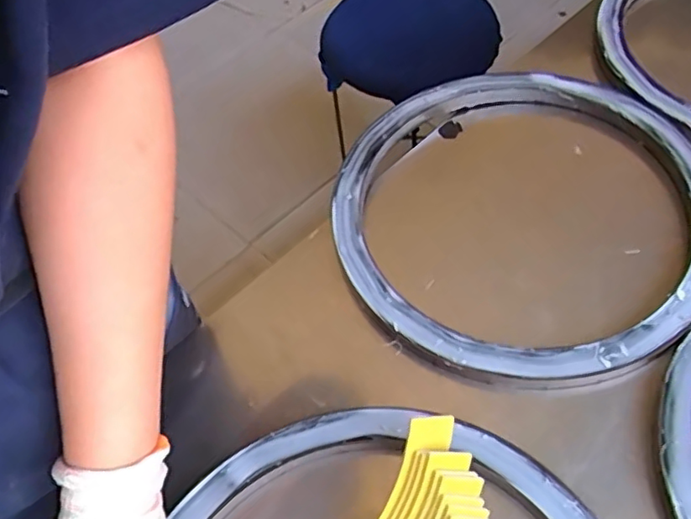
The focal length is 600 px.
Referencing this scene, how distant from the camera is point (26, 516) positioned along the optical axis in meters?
0.329

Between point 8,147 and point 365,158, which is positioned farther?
point 365,158

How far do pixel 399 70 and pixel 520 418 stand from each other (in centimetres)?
81.9

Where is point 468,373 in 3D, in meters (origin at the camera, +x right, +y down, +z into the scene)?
(0.095, 0.088, 0.458)

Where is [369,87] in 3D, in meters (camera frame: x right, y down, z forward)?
(0.047, -0.311, 1.135)

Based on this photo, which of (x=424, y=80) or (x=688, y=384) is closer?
(x=688, y=384)

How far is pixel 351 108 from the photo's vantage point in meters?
1.624

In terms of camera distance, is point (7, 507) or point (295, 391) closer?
point (7, 507)

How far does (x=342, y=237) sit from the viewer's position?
533 mm

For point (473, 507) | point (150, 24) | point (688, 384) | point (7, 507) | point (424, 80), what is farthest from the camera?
point (424, 80)

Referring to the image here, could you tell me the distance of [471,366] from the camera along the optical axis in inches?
17.92

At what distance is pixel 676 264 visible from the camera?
0.491m

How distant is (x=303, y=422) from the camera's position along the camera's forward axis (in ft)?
1.439

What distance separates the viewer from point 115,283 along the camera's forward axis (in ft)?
0.966

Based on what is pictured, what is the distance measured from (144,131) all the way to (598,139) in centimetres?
47.2

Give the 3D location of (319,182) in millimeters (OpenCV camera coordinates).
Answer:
(-74, -225, 1835)

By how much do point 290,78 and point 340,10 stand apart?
31.65 inches

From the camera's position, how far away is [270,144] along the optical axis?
73.95 inches

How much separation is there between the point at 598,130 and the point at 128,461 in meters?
0.527

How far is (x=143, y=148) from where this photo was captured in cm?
29.0

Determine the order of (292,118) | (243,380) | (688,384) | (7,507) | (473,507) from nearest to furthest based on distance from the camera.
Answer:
(7,507), (473,507), (688,384), (243,380), (292,118)

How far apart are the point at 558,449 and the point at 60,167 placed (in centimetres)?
36.8

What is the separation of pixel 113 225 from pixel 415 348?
0.261m
